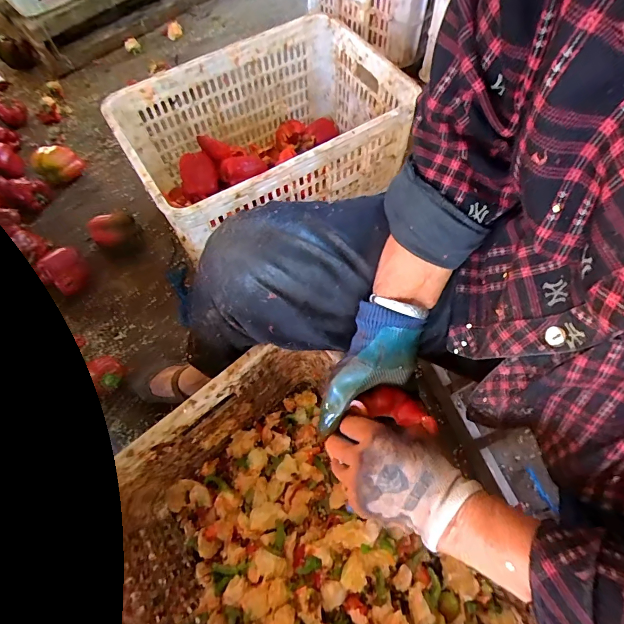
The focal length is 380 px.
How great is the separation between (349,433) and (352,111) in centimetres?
81.6

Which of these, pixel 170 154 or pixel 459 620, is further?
pixel 170 154

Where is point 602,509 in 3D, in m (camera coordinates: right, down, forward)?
(0.247, 0.168, 0.327)

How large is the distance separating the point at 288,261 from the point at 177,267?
1.956 ft

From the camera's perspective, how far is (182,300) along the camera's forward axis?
2.720 feet

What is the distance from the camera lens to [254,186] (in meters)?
0.63

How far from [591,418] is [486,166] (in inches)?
8.39

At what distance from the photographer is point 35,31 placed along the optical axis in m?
1.04

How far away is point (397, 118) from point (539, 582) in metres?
0.69

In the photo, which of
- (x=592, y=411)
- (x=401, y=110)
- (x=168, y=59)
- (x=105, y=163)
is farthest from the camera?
(x=168, y=59)

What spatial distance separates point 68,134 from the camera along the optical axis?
3.505 ft

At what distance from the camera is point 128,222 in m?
0.87

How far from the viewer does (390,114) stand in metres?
0.68

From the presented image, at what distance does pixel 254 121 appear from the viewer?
3.088 feet

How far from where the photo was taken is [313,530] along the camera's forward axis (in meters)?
0.57

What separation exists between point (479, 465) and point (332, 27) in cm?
93.1

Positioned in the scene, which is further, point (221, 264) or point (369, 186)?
point (369, 186)

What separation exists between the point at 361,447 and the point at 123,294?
71.4cm

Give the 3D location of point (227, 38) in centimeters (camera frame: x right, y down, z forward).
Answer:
(-27.8, -89.7, 125.9)

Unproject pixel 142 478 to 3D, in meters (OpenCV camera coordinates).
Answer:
(-0.228, 0.223, 0.515)

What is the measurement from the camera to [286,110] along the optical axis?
0.97 m

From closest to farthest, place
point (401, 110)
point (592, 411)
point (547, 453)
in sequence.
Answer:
point (592, 411) → point (547, 453) → point (401, 110)

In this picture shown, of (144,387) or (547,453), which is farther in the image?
(144,387)
